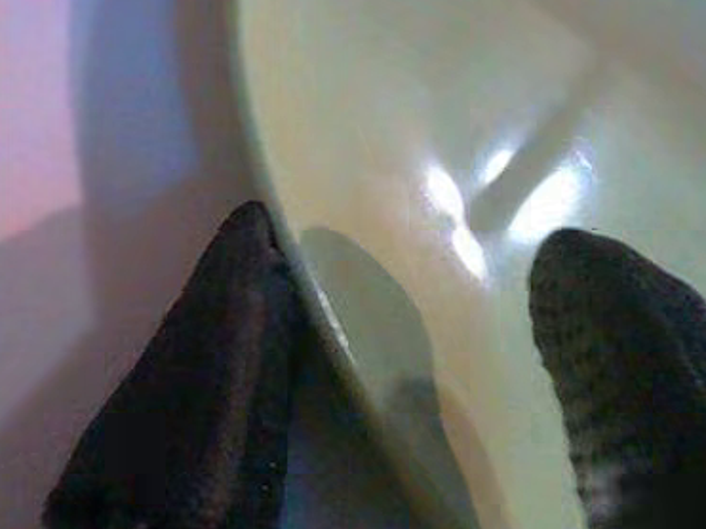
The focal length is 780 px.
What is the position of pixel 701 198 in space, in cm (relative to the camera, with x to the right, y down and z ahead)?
(8.5, -1.6, 18.6)

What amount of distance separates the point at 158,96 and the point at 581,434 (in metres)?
0.075

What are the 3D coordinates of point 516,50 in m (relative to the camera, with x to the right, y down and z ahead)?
(0.036, -0.047, 0.168)

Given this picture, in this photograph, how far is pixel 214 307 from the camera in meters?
0.076

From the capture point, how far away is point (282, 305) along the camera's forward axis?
0.083m

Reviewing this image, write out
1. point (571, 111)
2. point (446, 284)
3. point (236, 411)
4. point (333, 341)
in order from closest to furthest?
point (236, 411) → point (333, 341) → point (446, 284) → point (571, 111)

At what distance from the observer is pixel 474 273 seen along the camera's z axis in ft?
0.423

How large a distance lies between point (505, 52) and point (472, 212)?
48mm

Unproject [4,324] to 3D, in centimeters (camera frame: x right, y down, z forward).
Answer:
(-4.1, 0.7, 9.1)

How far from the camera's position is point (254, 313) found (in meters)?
0.076

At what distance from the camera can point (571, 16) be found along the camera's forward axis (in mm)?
186

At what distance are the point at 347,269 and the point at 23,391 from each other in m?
0.042

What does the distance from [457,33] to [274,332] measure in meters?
0.100

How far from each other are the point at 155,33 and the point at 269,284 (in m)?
0.059

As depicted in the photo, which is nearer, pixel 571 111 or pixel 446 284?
pixel 446 284

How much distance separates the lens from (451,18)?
6.22 inches

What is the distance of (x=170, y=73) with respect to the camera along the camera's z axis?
0.118 metres

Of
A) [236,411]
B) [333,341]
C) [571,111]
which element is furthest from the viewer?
[571,111]

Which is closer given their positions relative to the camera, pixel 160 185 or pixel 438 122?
pixel 160 185

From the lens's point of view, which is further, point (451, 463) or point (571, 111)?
point (571, 111)

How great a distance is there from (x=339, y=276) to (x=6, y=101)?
2.02 inches

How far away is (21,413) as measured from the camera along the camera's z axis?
0.087 metres

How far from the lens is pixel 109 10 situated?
0.119m
